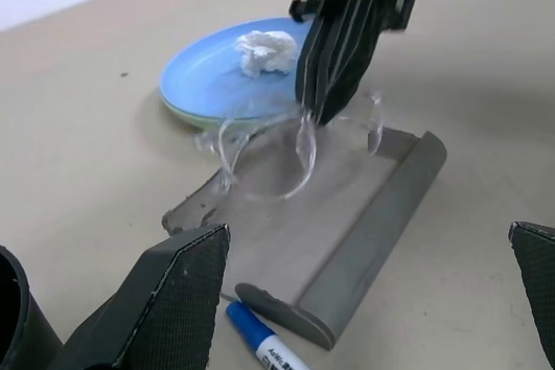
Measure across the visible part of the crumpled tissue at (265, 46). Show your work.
Actual size: about 3.7 cm
Edges: (264, 31), (269, 72)
Size in the image = sqrt((269 - 264)^2 + (72 - 31)^2) = 41 px
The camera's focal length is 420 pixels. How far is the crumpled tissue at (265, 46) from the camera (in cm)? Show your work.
Depth = focal length * actual size / size in the image = 420 * 3.7 / 41 = 37.9 cm
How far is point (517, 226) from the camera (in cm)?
10.0
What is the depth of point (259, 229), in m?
0.268
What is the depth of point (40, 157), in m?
0.356
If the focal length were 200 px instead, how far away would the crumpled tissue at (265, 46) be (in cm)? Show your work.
Depth = focal length * actual size / size in the image = 200 * 3.7 / 41 = 18.0 cm
